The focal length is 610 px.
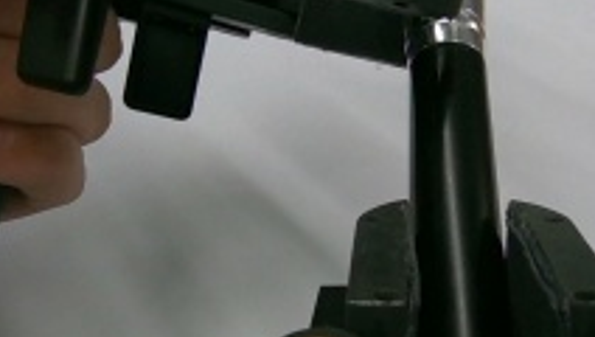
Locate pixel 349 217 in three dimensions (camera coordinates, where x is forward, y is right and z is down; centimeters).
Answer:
(23.9, 2.1, 1.9)

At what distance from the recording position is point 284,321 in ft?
0.69

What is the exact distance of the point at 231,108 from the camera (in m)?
0.30

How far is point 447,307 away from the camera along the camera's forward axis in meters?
0.08

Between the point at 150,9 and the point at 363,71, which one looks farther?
the point at 363,71

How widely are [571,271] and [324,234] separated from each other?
0.16 meters

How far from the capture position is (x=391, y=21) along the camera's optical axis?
0.17 meters

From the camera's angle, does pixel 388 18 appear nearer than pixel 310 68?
Yes

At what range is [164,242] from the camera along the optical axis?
0.807 feet

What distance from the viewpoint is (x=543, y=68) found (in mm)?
285

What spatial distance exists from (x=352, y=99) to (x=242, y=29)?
120 mm

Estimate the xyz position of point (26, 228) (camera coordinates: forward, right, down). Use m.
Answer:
(0.263, -0.106, 0.025)

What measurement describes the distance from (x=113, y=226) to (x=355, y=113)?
11.3cm

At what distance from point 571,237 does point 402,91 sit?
0.21 meters

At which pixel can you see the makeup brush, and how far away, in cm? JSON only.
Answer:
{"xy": [453, 287], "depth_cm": 8.3}

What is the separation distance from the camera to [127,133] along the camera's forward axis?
0.30 meters

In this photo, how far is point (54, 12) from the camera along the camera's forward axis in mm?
124

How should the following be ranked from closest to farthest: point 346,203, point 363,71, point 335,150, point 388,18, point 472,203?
point 472,203 → point 388,18 → point 346,203 → point 335,150 → point 363,71
